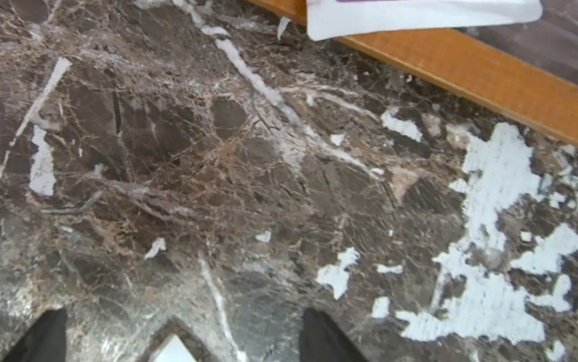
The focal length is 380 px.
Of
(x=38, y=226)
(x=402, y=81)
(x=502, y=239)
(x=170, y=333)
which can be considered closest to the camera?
(x=38, y=226)

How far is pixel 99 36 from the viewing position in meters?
0.141

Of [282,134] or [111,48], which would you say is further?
[282,134]

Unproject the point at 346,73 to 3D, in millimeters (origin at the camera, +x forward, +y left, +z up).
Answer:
(181, -25, 46)

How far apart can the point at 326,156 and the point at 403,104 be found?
1.73 inches

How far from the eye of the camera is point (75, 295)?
0.478 ft

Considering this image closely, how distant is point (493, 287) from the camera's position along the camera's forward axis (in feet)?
0.690

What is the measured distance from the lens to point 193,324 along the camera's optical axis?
0.163 metres

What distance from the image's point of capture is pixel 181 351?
153mm

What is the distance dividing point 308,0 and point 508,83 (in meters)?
0.091

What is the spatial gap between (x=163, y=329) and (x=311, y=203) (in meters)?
0.081

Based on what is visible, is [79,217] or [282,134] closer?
[79,217]

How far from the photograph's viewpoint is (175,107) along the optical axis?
155mm

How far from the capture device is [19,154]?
5.25 inches

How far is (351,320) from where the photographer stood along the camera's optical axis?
0.187 metres

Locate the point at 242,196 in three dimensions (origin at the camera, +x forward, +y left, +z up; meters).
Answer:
(0.167, 0.021, -0.006)

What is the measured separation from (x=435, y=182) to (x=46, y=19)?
0.188 meters

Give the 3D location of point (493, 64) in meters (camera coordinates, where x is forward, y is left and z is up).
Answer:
(0.177, -0.080, 0.046)

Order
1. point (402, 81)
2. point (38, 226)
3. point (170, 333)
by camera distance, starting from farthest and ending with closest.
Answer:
point (402, 81), point (170, 333), point (38, 226)

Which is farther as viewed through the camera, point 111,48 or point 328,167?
point 328,167

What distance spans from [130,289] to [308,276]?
77 millimetres

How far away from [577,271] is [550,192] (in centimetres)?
3.6

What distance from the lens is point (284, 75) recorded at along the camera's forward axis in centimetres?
17.1
